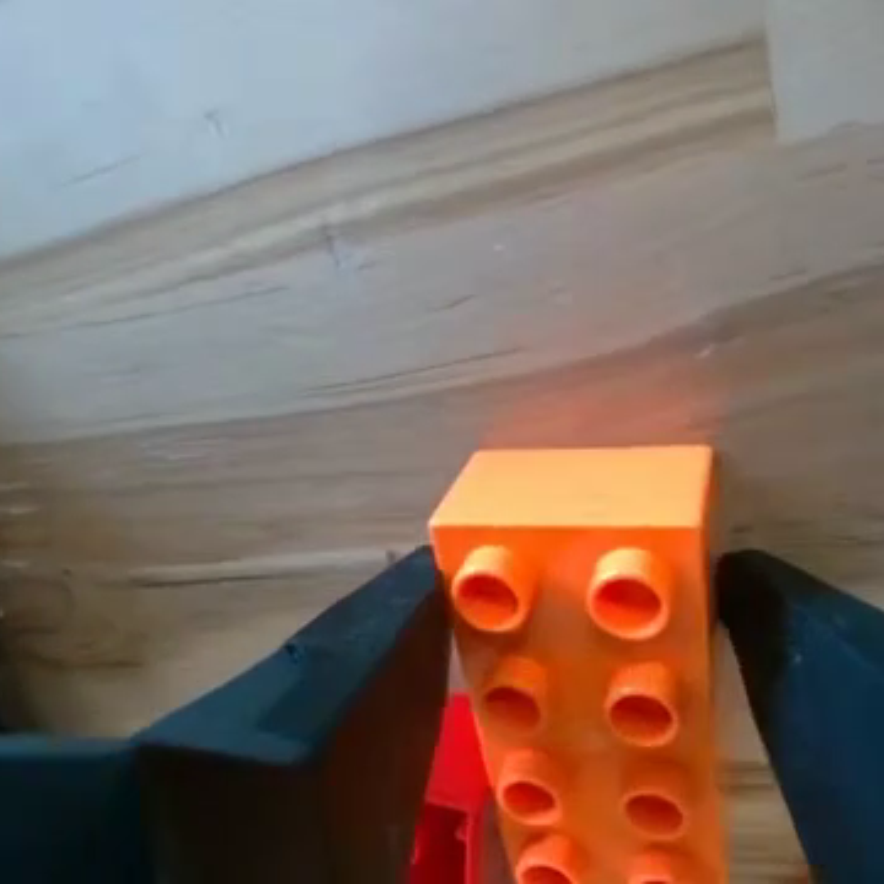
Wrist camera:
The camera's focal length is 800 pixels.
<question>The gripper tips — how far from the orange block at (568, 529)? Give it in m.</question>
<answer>0.026 meters.</answer>
